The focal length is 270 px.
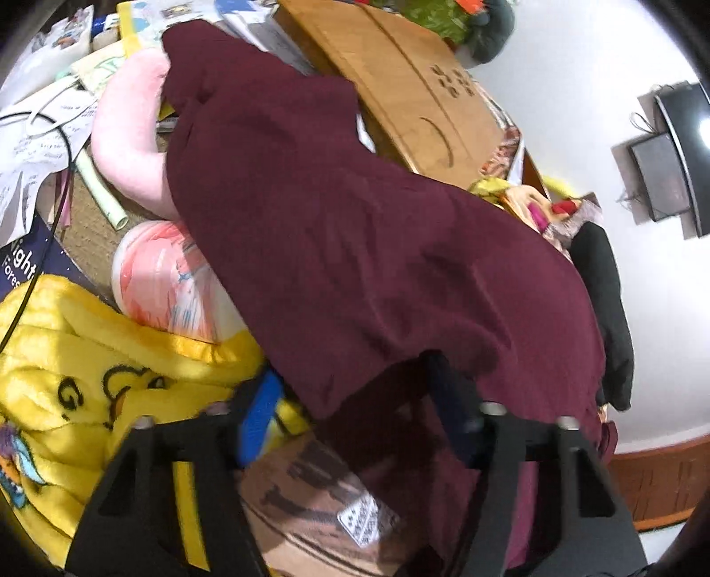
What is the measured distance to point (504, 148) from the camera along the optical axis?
2.204 feet

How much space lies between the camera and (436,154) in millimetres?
266

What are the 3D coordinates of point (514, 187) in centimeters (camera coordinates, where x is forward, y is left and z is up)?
(36.4, -25.7, 15.9)

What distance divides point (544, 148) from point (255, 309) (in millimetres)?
1518

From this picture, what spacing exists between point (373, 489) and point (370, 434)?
0.027m

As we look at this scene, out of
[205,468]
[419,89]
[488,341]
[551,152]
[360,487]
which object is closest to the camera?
[205,468]

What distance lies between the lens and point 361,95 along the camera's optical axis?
202 millimetres

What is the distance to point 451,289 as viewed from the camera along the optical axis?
0.126 meters

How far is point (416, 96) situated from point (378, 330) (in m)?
0.294

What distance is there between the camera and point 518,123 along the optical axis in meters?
1.027

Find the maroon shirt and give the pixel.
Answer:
[355, 248]

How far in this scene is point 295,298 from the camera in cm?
11.1

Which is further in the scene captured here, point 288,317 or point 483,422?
point 288,317

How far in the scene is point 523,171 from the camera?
0.686m

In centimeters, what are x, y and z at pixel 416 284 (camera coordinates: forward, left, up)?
(12.6, -2.9, 0.1)

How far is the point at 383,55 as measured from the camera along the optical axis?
238 mm

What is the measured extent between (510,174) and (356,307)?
0.811 meters

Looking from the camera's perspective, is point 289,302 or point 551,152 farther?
point 551,152
